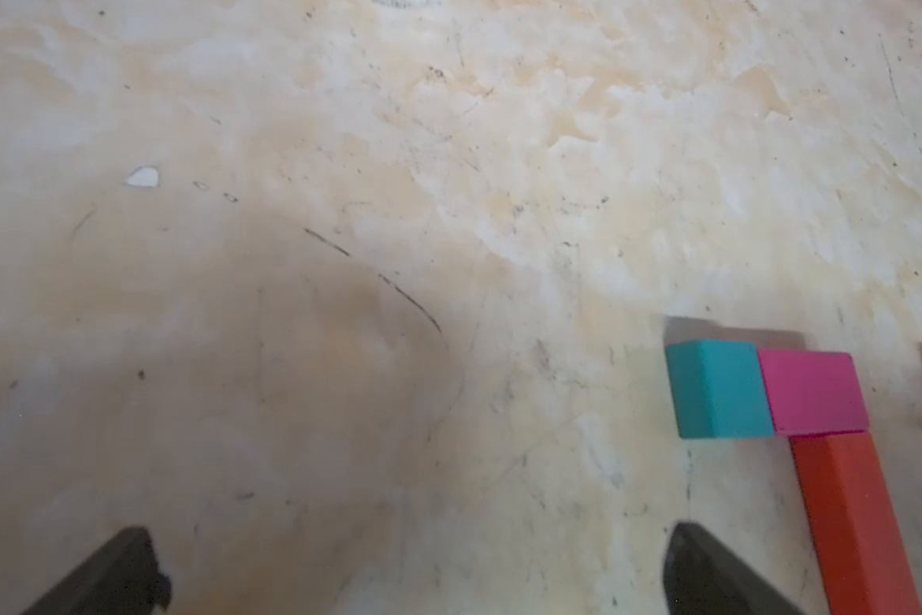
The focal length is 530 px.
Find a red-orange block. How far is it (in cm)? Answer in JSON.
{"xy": [853, 522], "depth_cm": 18.5}
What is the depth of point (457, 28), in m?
0.194
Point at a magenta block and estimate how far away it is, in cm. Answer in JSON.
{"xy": [811, 381], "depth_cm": 19.8}
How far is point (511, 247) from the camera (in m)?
0.175
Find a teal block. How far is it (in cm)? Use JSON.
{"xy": [722, 407], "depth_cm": 17.4}
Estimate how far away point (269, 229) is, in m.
0.142
